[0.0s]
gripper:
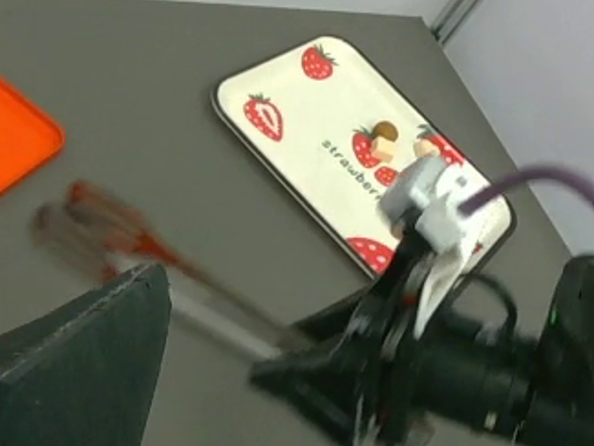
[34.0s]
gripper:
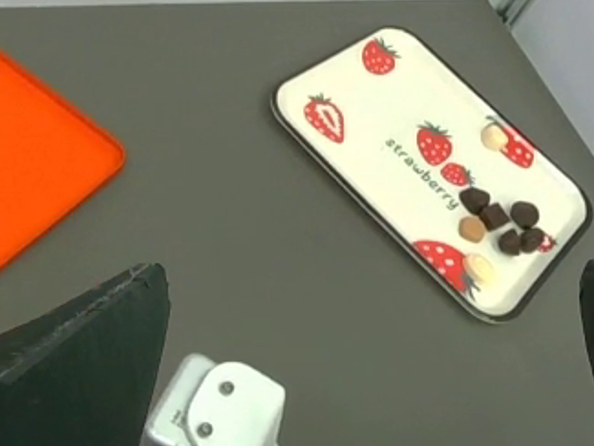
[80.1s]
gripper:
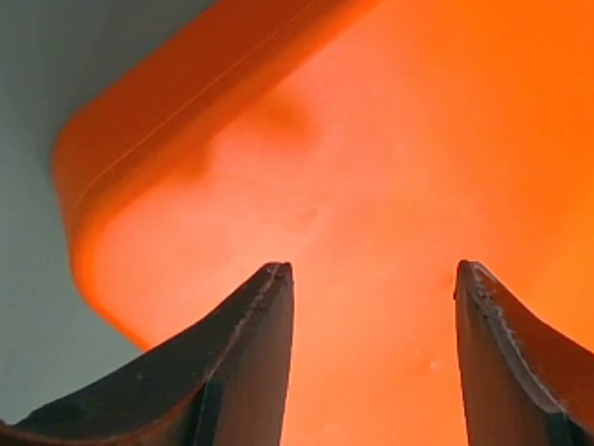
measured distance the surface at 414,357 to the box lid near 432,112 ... 0.08 m
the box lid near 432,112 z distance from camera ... 0.18 m
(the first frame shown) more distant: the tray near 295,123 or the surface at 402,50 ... the surface at 402,50
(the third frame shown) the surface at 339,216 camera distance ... 0.18 m
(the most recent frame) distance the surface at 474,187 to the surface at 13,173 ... 0.13 m
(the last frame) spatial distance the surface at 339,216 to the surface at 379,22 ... 0.05 m
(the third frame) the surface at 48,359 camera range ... 0.25 m
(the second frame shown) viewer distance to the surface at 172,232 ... 0.66 m
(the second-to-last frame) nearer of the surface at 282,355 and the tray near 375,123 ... the surface at 282,355
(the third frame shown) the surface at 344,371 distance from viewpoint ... 0.21 m
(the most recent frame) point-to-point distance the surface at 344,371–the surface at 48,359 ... 0.10 m
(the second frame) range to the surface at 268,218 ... 0.70 m
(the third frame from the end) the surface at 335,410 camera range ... 0.39 m
